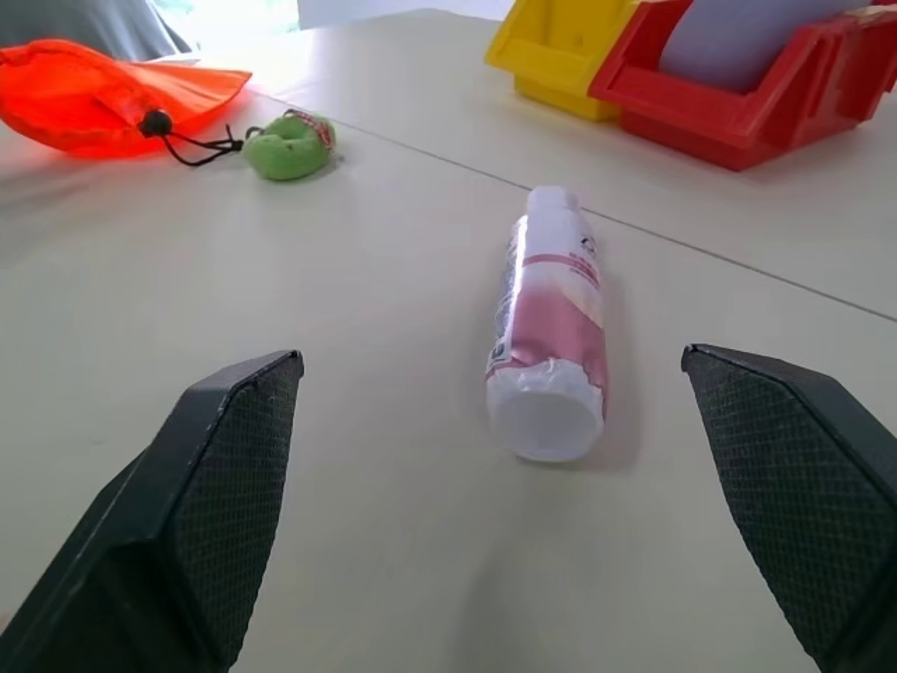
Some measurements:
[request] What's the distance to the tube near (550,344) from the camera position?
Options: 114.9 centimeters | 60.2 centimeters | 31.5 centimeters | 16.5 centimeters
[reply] 16.5 centimeters
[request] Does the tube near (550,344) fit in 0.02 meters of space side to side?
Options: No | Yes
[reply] No
